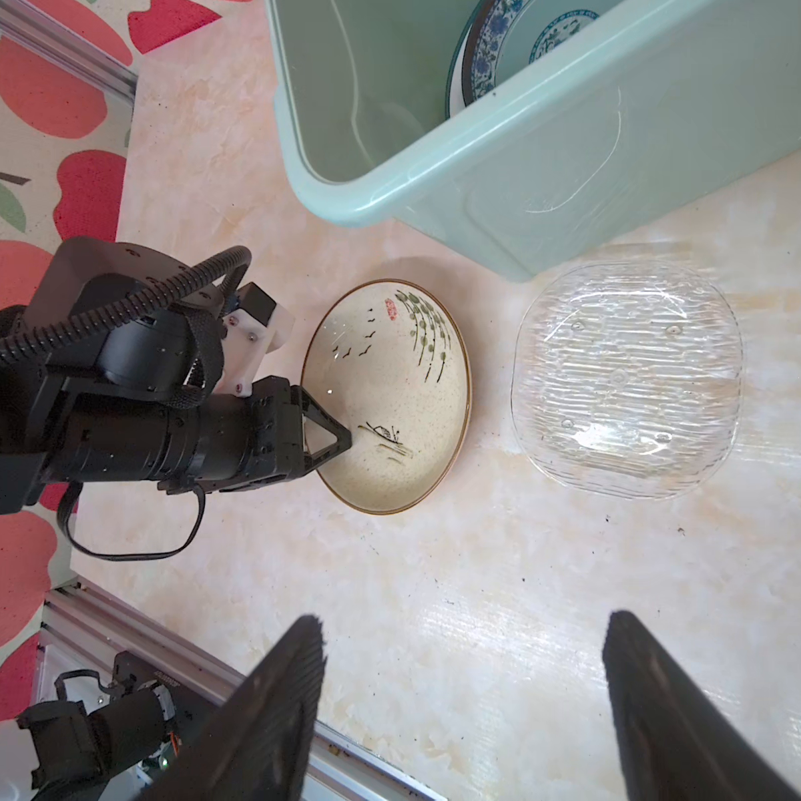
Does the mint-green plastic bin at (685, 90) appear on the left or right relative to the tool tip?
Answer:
right
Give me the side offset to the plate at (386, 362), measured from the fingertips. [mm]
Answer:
61 millimetres to the left
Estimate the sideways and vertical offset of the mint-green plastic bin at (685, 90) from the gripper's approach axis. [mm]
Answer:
91 millimetres to the right, 105 millimetres up
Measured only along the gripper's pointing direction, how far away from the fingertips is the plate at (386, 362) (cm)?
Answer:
~29.4 centimetres
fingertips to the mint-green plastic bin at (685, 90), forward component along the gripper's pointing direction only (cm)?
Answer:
~14.6 centimetres
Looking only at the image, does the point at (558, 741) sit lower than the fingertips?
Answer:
yes
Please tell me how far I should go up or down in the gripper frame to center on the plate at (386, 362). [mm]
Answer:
72 millimetres down
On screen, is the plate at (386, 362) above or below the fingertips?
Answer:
above
